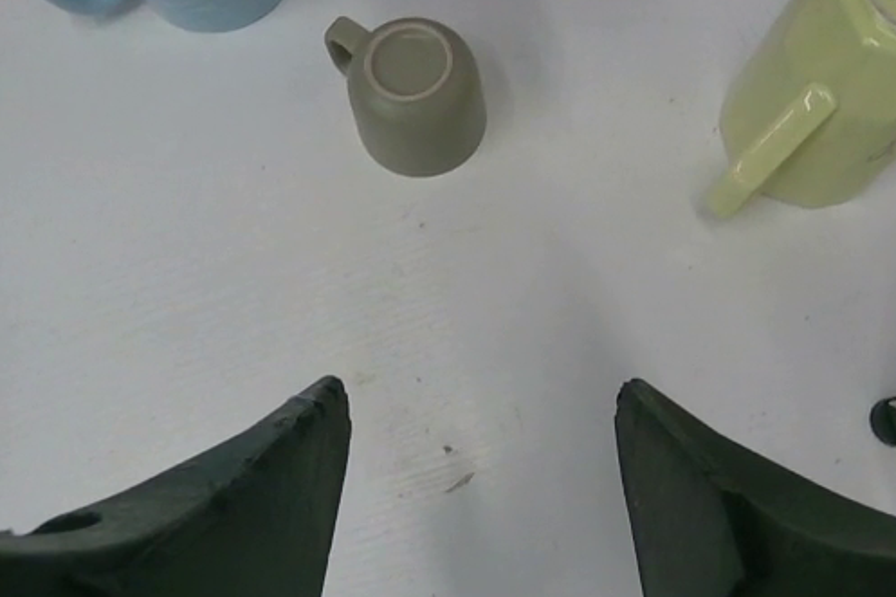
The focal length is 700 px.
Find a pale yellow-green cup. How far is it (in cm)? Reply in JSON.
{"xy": [886, 38], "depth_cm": 24.8}
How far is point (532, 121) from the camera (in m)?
0.362
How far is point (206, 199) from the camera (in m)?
0.357
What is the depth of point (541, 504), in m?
0.319
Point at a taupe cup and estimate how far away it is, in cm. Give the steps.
Location: (411, 71)
Edges: (389, 23), (445, 172)
Apparent size = sqrt((445 - 389)^2 + (172 - 23)^2) = 159 px
Actual size ≈ 7.3 cm
Distance = focal length * actual size / apparent size = 700 * 7.3 / 159 = 32.1 cm
